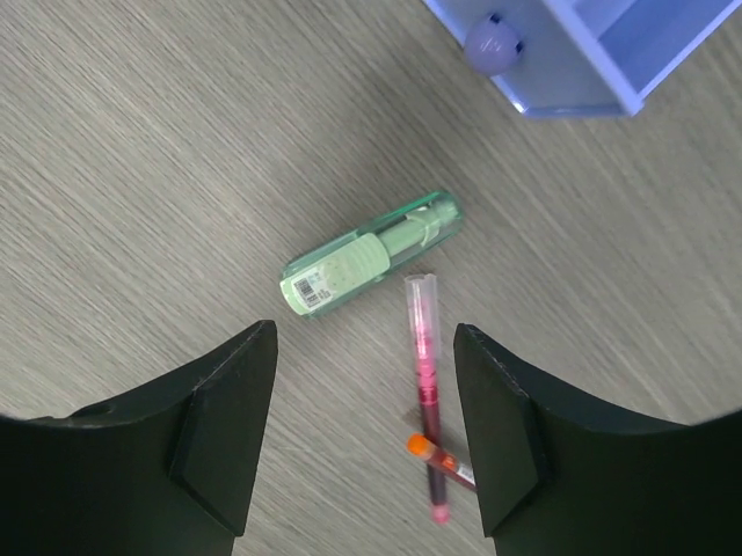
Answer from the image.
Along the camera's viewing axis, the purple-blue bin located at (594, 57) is 4.7 inches out.
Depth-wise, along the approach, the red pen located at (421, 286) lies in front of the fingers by 1.9 inches.
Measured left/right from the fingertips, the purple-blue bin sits 2.4 inches right.
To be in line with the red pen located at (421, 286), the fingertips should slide 1.0 inches right.
